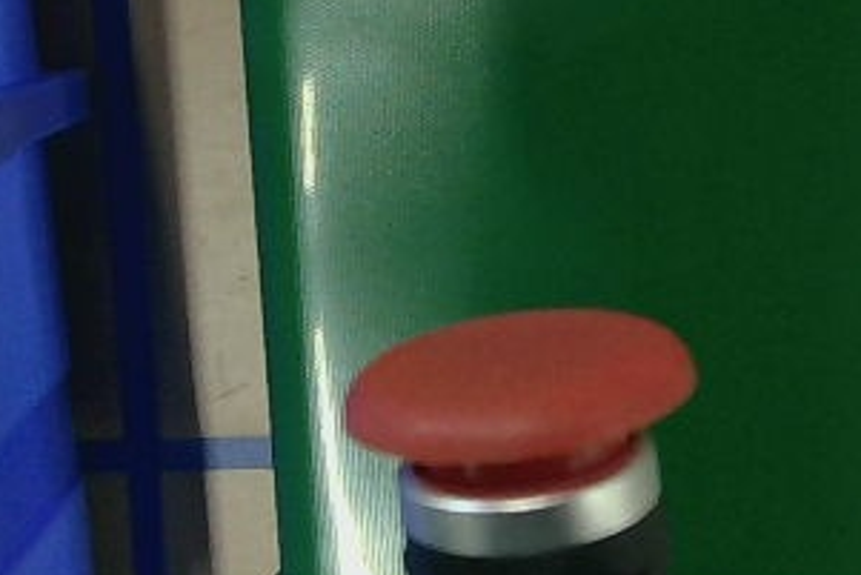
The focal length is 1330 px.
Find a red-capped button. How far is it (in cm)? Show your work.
Location: (519, 387)
Edge pixels: (350, 393), (690, 393)
Apparent size = 690 - 350 = 340 px
Real size: about 3.6 cm
Depth = focal length * real size / apparent size = 1330 * 3.6 / 340 = 14.1 cm
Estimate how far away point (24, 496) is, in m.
0.34
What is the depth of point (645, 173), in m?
0.29
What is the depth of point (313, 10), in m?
0.29
